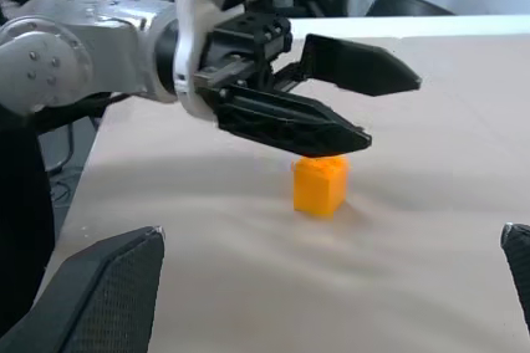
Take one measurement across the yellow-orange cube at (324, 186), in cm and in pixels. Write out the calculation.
Real size ≈ 3.9 cm
Edges: (292, 188), (345, 186)
Size in the image = √((345 − 292)² + (188 − 186)²) = 53 px
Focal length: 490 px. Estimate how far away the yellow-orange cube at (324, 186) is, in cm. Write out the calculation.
Depth = focal length × real size / size in the image = 490 × 3.9 / 53 = 36.1 cm
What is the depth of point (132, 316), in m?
0.082
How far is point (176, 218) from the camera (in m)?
0.355
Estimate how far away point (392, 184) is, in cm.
39.1
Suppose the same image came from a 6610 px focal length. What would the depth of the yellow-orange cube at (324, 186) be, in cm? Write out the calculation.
Depth = focal length × real size / size in the image = 6610 × 3.9 / 53 = 486.4 cm
